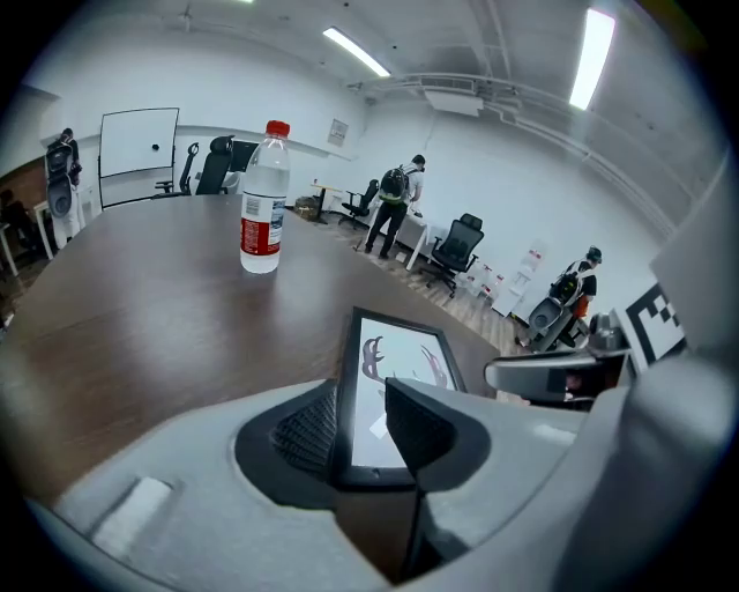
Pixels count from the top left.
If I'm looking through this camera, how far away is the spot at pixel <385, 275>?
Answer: about 0.40m
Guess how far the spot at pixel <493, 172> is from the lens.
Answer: about 2.17m
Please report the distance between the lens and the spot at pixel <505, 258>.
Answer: about 2.39m
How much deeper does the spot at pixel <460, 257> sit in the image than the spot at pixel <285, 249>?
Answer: about 2.05m
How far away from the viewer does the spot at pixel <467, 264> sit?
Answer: about 2.38m
